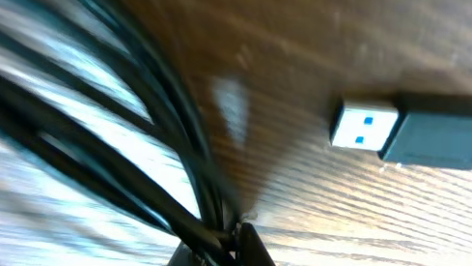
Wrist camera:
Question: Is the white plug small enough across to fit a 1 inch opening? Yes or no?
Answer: Yes.

